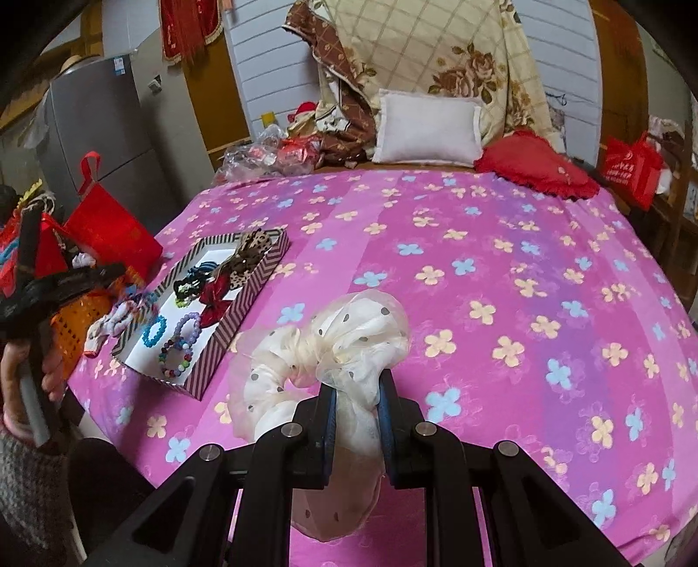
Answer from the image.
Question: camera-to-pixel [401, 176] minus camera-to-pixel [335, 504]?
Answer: 0.585 metres

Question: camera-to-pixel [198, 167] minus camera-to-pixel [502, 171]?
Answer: 0.723 metres

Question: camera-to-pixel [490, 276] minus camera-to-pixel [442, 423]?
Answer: 0.125 metres

